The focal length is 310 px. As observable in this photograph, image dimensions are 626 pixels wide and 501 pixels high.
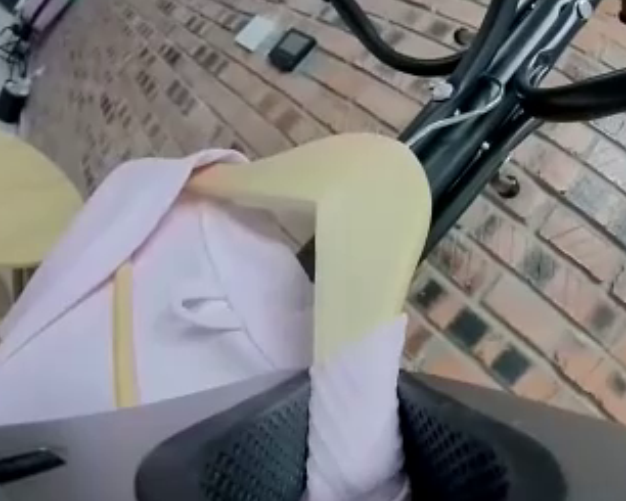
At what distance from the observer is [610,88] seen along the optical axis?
0.063 m

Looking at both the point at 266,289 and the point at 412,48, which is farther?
the point at 412,48

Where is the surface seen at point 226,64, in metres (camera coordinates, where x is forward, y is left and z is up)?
(0.696, 0.233, 0.460)

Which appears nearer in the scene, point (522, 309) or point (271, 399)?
point (271, 399)

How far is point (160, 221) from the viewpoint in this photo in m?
0.168

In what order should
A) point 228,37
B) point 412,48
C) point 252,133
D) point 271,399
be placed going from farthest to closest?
point 228,37
point 252,133
point 412,48
point 271,399

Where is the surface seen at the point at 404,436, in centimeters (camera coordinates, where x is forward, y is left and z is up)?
(9.2, -2.7, -6.1)

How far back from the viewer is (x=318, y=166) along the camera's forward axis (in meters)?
0.129

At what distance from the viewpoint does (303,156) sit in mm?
136

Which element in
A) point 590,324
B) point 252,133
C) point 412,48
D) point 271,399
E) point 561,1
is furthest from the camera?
point 252,133

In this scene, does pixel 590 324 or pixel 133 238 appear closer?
pixel 133 238

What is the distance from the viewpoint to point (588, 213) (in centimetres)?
32.3

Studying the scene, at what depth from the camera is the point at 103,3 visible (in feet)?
4.799

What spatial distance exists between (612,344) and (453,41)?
0.543 meters

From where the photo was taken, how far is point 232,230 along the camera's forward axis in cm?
15.5

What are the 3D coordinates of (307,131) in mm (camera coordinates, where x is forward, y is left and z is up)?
(550, 13, 219)

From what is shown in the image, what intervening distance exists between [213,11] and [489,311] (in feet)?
3.504

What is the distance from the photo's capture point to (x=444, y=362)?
0.402 meters

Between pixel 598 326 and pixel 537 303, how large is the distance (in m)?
0.092

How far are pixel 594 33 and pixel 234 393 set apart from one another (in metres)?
0.669

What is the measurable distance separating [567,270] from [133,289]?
46.6cm

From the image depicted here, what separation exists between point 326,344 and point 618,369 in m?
0.452

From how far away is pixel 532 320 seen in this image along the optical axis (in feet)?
1.152
